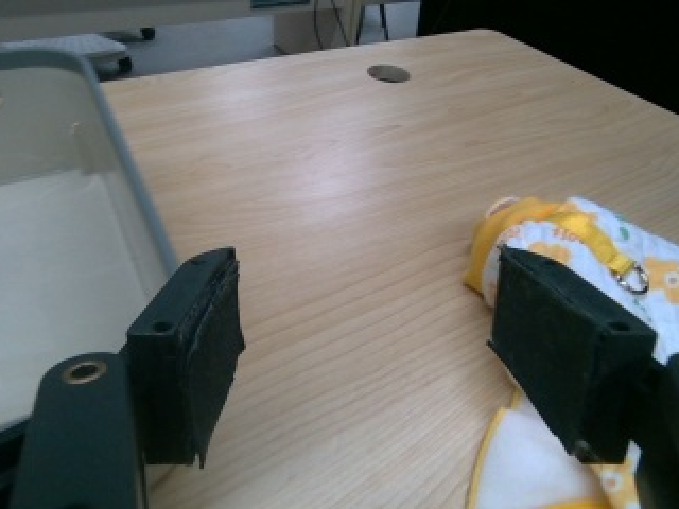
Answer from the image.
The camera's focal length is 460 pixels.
What distance separates the surface at (x=461, y=170) from the camera in inches? Number only.
15.3
Which is more close to camera, the surface at (x=302, y=204) or the surface at (x=419, y=304)?
surface at (x=419, y=304)
how far the surface at (x=194, y=191) from the surface at (x=618, y=297)
Use inches. Number only.
10.7
Which is the far one, the surface at (x=618, y=297) or the surface at (x=427, y=204)?
surface at (x=427, y=204)
How much distance separates the camera from the surface at (x=22, y=211) in inches? Number only.
11.6
Find out if the surface at (x=194, y=191) is farther than 21 inches from the camera
Answer yes or no.
No.
